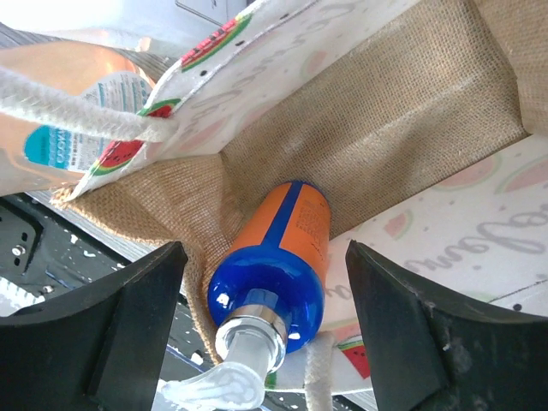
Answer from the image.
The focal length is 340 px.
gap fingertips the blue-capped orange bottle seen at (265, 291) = 0.018 m
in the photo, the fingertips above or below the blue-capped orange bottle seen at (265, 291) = above
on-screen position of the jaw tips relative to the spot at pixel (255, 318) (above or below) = above
